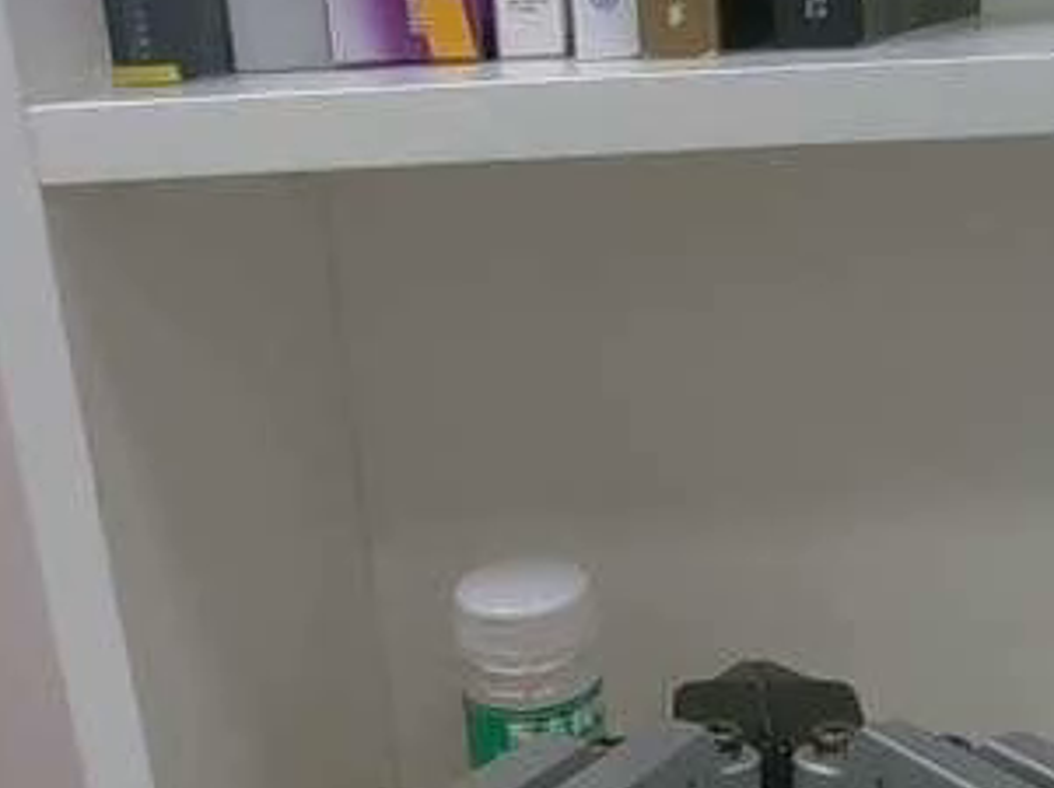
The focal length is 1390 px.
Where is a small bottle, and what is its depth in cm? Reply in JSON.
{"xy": [527, 621], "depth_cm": 37.7}
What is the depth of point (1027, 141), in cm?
55.2
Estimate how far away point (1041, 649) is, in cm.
61.7
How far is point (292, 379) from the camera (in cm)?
50.5
